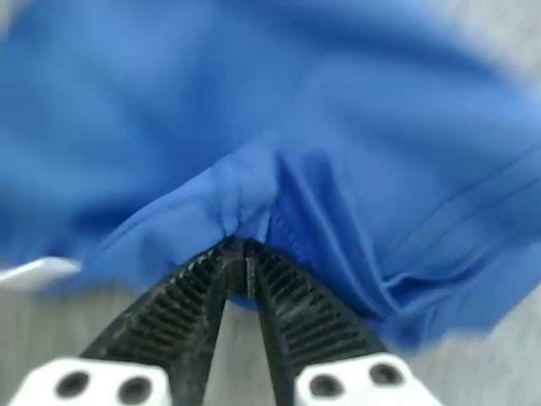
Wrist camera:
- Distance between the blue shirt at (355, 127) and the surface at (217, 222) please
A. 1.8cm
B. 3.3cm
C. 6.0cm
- C
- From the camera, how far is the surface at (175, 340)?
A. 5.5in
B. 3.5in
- B
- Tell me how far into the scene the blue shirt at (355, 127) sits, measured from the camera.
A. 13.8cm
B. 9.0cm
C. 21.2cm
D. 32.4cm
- A
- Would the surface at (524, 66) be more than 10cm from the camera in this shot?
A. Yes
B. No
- A
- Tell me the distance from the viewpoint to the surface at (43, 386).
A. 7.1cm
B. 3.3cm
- A
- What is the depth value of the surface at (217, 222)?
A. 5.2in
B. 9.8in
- A
